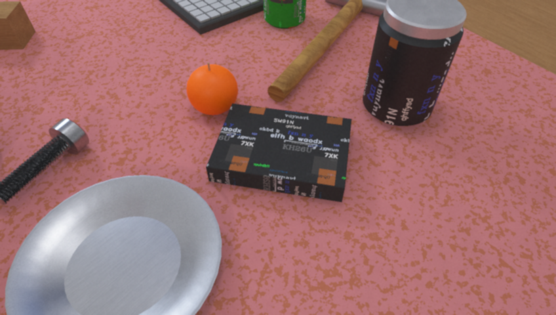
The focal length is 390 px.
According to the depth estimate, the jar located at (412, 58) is 15.4 inches from the camera.
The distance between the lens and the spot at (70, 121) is 16.4 inches.
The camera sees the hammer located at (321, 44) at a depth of 21.3 inches.
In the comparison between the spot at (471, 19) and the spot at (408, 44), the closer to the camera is the spot at (408, 44).
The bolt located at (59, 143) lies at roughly 16.2 inches from the camera.
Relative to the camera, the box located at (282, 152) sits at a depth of 15.9 inches.
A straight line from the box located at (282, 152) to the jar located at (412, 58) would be 6.4 inches long.
